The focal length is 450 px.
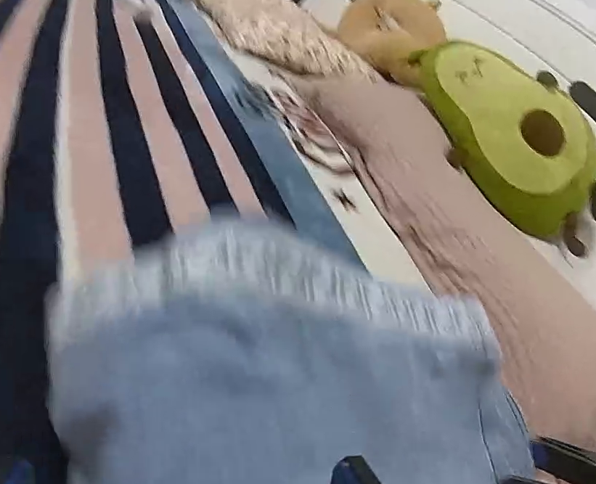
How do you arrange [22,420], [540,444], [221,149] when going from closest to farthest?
[22,420] < [540,444] < [221,149]

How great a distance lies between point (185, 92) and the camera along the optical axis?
1.540 feet

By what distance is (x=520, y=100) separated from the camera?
0.66 metres

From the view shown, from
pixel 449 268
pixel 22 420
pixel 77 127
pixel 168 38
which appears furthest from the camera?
pixel 168 38

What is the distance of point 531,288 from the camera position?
45.4 cm

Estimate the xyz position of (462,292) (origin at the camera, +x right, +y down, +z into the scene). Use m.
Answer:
(0.170, 0.043, 0.435)

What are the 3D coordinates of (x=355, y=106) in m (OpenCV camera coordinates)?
(0.094, -0.207, 0.658)

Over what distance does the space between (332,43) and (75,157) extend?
78.4 centimetres

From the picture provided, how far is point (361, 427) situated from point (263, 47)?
762 mm

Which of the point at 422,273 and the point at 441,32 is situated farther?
the point at 441,32

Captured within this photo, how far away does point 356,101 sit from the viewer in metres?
0.67

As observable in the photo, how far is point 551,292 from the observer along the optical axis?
1.592ft

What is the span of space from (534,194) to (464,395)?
1.760 feet

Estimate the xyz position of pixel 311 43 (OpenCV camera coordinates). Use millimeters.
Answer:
(48, -409, 855)

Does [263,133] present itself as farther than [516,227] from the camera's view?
No

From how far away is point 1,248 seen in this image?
0.17 m

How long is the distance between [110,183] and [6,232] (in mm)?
89

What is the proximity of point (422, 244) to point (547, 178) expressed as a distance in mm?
333

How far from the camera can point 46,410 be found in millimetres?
133

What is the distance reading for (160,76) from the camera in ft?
1.53

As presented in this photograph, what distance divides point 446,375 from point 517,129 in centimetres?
58.3

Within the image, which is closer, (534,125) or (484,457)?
(484,457)

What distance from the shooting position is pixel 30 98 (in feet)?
0.94
